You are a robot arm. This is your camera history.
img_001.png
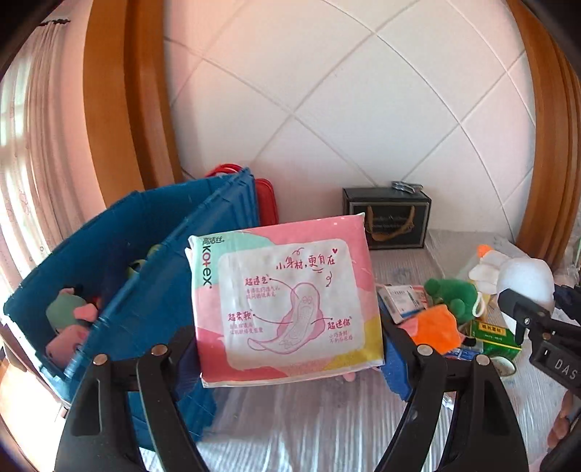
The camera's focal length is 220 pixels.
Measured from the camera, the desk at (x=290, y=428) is 27 centimetres away.
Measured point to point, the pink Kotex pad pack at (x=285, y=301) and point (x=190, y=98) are 83 centimetres apart.
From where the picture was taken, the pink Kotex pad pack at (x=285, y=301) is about 9 centimetres away.
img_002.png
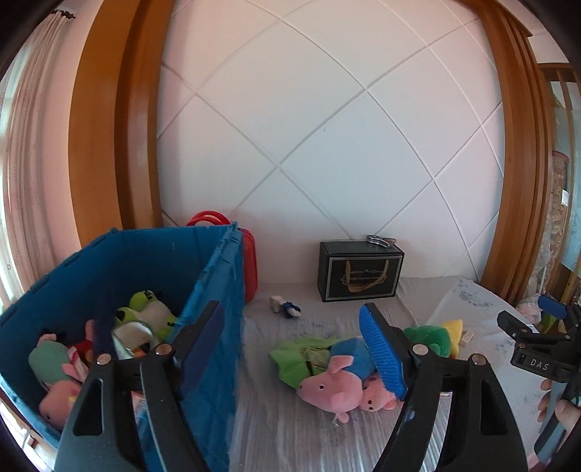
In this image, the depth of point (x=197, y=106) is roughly 60 centimetres.
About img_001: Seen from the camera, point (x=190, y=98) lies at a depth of 61 centimetres.
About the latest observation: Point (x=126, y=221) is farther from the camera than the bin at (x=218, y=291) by 32 centimetres.
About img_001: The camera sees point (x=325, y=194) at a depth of 74 centimetres.
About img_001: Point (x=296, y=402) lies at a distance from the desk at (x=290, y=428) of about 5 centimetres.
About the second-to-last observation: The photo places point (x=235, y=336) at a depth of 8 centimetres.
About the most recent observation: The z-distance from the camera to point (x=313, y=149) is 67 centimetres.
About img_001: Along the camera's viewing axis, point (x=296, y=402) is 31 centimetres out.
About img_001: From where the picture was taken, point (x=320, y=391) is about 33 centimetres away.
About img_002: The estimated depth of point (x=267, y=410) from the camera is 36 centimetres.
